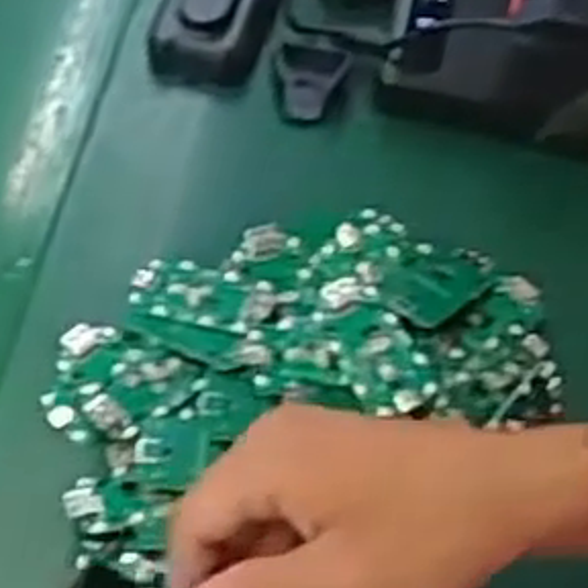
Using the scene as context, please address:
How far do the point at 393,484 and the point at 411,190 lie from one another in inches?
11.38

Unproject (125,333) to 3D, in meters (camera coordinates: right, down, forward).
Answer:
(-0.072, 0.017, 0.590)

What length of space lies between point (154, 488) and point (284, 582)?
13.6cm

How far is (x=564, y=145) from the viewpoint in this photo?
673 millimetres

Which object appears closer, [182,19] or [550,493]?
[550,493]

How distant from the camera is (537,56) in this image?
62.3 cm

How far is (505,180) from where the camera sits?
27.16 inches

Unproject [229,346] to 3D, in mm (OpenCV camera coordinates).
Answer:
(-27, 22, 580)

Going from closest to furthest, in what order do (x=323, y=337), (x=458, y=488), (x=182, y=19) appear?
(x=458, y=488) < (x=323, y=337) < (x=182, y=19)

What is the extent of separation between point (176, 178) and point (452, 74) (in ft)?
0.46

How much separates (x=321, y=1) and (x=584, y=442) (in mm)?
315

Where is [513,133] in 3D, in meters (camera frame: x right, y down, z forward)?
(0.105, -0.076, 0.670)

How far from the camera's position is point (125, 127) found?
66.1cm

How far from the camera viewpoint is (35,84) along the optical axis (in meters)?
1.56

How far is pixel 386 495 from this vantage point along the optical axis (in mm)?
430

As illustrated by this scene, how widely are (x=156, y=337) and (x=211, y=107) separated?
14.3 cm

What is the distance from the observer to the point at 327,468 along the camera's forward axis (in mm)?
431

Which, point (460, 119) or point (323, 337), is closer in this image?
point (323, 337)

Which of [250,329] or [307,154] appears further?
[307,154]

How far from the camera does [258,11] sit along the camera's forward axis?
26.30 inches

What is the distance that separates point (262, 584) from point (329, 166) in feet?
0.99

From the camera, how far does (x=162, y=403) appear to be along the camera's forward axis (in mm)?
572

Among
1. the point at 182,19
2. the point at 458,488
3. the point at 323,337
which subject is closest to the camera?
the point at 458,488
